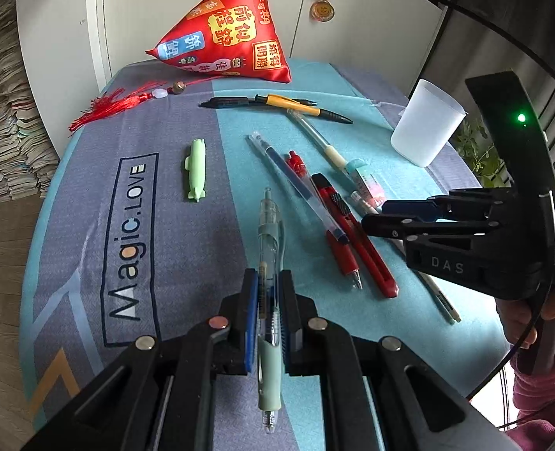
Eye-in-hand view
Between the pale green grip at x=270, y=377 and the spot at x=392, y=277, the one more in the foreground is the pale green grip at x=270, y=377.
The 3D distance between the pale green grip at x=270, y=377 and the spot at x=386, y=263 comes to 5.1 in.
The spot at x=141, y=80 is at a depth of 10.8 in.
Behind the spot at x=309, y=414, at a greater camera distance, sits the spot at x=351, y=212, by 3.2 in.
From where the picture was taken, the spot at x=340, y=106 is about 12.1 in away.
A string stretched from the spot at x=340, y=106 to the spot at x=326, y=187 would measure 7.1 in.
